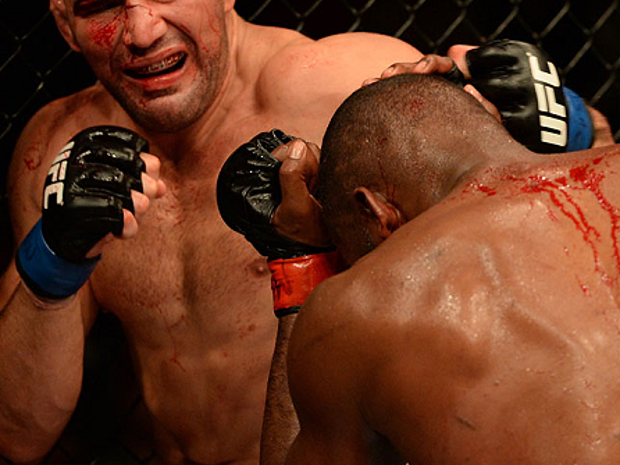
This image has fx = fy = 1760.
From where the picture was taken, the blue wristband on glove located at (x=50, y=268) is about 6 ft away.
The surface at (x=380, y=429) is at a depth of 5 ft.
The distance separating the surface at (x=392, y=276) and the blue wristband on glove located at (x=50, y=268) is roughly 2 ft.
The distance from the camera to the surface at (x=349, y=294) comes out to 5 ft.
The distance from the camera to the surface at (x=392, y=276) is 5 ft.
